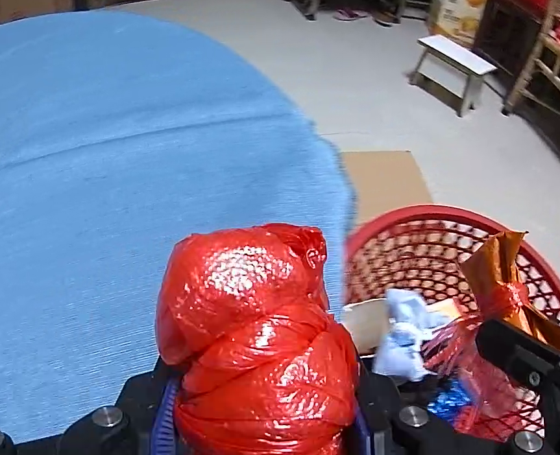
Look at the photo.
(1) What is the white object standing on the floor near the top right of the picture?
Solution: A small stool
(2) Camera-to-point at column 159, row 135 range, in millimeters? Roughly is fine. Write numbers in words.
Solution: two hundred ninety-two millimetres
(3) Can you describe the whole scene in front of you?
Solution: A bundle wrapped in red plastic is held in the gripper, next to a round-edged surface covered in blue cloth. To the right is a red mesh basket holding assorted wrapped items and scraps, with a piece of cardboard on the floor behind it. Farther back, a small white stool and some other furniture stand on a pale floor.
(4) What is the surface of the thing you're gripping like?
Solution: It is shiny and wrinkled, with twists and folds in the plastic.
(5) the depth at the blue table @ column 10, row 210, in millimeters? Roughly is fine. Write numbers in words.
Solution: two hundred thirty-five millimetres
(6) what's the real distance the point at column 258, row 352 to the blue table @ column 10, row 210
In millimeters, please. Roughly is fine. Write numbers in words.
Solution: two hundred forty-six millimetres
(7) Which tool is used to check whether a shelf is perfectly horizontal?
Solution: A spirit level
